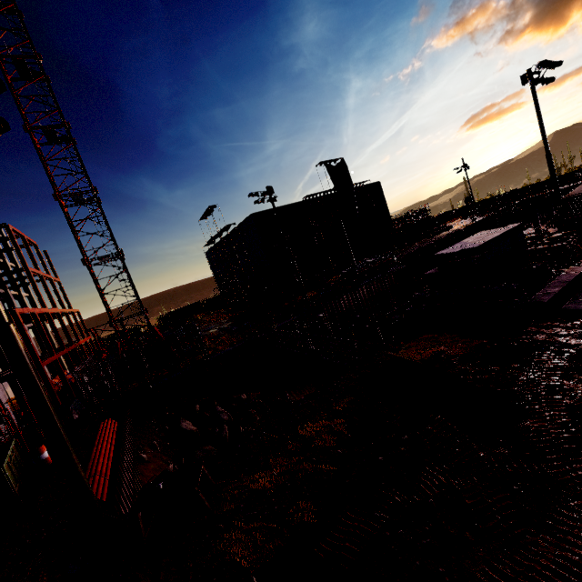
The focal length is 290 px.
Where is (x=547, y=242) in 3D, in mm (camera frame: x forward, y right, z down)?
(14953, 13201, -2500)

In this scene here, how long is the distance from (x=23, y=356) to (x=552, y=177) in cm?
2914

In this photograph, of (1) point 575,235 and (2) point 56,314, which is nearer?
(1) point 575,235

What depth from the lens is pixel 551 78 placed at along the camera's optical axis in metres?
19.1

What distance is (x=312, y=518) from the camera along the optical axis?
5.86 meters

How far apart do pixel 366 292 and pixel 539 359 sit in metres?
20.0

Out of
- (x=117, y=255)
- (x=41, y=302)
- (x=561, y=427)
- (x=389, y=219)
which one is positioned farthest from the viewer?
(x=389, y=219)

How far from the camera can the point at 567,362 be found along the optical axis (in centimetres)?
788

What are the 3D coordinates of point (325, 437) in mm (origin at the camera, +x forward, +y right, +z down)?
(8180, 959, 4128)

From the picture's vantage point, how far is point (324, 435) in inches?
328

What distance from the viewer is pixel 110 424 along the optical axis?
532 inches

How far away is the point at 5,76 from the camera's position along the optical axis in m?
20.2

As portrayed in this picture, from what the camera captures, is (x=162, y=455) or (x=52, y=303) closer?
(x=162, y=455)

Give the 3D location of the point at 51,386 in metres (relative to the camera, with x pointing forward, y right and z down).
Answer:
(19.70, -16.22, 6.43)

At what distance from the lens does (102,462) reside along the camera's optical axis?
10.1m

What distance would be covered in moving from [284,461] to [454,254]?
10131 mm

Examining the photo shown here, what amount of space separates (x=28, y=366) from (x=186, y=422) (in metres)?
12.4

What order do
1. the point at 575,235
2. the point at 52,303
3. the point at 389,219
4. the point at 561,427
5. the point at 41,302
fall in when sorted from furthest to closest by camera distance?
the point at 389,219
the point at 52,303
the point at 41,302
the point at 575,235
the point at 561,427

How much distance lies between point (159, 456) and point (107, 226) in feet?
56.3

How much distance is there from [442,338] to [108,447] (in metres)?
13.6

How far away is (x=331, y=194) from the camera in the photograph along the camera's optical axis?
1699 inches

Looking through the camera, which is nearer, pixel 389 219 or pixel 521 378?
pixel 521 378

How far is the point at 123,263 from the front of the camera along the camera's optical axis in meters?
22.9
